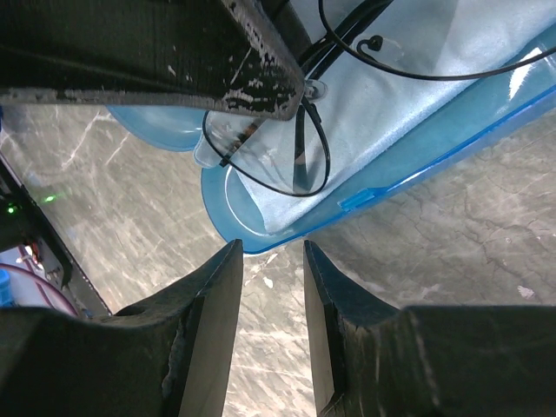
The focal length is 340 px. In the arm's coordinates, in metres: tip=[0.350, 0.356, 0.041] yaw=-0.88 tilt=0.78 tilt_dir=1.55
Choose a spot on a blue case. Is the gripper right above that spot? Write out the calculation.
Blue case: pixel (500, 103)
Going straight down, the gripper lands at: (291, 236)
Error right in the image ~ 0.071 m
Error up in the image ~ 0.064 m
Image right, in the arm's axes = (cos(yaw), sin(yaw)) = (cos(-0.88), sin(-0.88)) = (0.637, -0.771)
Image up, in the arm's axes = (-sin(yaw), cos(yaw)) = (0.771, 0.637)
Move = error right * image right + error up * image up = 0.071 * (0.637, -0.771) + 0.064 * (0.771, 0.637) = (0.095, -0.014) m
Target = tip + move = (0.350, 0.356) + (0.095, -0.014) = (0.445, 0.342) m
Distance to move = sqrt(0.095**2 + (-0.014)**2) = 0.096 m
Lined up (within 0.02 m)? 0.096 >= 0.02, so no
